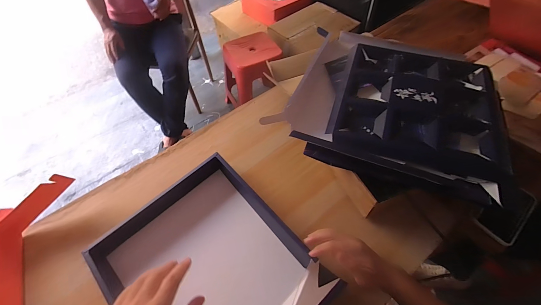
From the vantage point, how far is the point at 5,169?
1797mm

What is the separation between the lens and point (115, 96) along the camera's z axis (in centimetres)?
218.4

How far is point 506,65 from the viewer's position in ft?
2.52

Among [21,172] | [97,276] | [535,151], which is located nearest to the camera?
[97,276]

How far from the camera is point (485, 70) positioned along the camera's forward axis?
638 mm

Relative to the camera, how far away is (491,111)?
57.2cm

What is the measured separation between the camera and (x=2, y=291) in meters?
0.50

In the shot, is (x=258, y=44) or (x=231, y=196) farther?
(x=258, y=44)

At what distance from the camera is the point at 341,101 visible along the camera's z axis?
0.59 m

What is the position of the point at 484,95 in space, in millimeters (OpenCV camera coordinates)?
(499, -133, 585)

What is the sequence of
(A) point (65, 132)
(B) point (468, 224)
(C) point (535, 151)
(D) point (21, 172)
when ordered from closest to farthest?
1. (B) point (468, 224)
2. (C) point (535, 151)
3. (D) point (21, 172)
4. (A) point (65, 132)

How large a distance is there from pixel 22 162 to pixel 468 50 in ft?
8.89

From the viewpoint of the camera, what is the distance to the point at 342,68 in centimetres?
67.2

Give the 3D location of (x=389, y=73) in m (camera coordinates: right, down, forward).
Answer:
(0.294, -0.194, 0.618)

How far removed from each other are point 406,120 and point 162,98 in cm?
137.4

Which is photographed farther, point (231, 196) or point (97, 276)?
point (231, 196)

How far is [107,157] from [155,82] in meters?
0.69

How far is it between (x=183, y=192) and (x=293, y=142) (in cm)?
30.7

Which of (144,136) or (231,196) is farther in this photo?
(144,136)

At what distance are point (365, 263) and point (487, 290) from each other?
103.9 centimetres

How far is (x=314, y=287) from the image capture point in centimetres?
46.5

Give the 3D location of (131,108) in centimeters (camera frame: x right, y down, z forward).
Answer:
(-114.5, -36.2, 206.6)

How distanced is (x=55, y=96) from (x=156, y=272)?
266.9 centimetres
